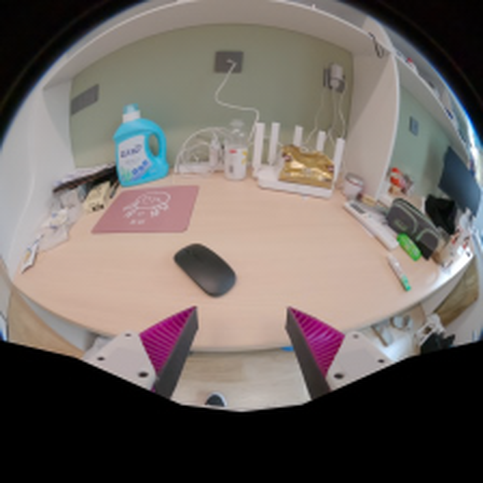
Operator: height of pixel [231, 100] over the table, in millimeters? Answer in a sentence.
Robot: It's 248 mm up.
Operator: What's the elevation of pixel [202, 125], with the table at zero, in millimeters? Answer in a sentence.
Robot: It's 158 mm up.
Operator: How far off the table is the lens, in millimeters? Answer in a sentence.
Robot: It's 237 mm up.
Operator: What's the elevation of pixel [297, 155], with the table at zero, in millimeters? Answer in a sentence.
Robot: It's 105 mm up.
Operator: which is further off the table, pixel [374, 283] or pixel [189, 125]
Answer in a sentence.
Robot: It's pixel [189, 125].
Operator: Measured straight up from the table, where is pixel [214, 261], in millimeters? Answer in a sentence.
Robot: It's 19 mm up.
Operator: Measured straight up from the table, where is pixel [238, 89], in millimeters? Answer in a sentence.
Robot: Its height is 292 mm.
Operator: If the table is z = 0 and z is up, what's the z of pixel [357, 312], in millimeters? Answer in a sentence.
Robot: Its height is 0 mm.
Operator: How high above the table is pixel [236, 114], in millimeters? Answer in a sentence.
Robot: Its height is 198 mm.
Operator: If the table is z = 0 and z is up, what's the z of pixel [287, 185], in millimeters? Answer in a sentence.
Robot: Its height is 24 mm.
